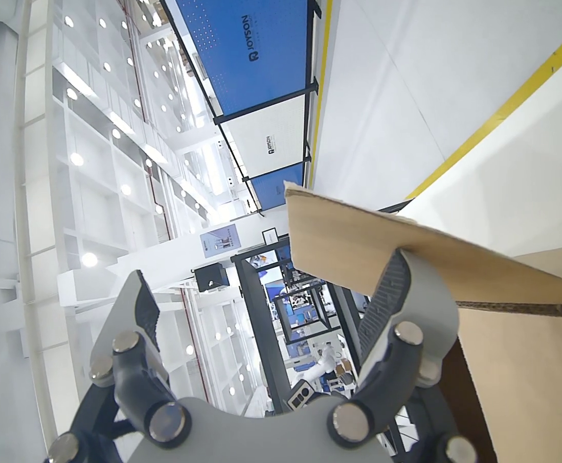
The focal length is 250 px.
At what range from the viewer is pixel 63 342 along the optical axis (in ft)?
8.616

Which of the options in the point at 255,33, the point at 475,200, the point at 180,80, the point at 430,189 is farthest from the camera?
the point at 180,80

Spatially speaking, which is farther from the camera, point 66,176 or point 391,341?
point 66,176

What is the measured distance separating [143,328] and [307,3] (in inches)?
96.35

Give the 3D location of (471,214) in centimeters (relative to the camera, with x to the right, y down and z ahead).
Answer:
(24.8, -1.9, 32.1)

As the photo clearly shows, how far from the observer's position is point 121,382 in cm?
6.3

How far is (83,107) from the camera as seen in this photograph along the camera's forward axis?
161.35 inches

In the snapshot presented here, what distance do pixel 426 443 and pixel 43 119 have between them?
14.952ft

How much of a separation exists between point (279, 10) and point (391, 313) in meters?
2.395

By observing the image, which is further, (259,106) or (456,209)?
(259,106)

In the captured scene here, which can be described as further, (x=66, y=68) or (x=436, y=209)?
(x=66, y=68)

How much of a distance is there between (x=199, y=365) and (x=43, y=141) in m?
4.466

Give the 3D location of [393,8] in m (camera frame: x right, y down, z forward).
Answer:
(0.550, -1.087, 1.193)

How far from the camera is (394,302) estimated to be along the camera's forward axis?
8.2 cm

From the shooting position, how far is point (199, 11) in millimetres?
1672

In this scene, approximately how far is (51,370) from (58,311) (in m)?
0.650

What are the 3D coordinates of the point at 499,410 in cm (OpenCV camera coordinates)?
(12.3, 10.0, 12.8)

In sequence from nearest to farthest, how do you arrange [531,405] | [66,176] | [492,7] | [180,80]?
[531,405]
[492,7]
[66,176]
[180,80]

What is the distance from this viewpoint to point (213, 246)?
4.173 metres

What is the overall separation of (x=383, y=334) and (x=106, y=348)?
0.296 feet

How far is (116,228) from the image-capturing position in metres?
4.156

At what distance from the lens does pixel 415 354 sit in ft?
0.215

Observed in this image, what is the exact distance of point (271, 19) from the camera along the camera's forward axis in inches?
73.01
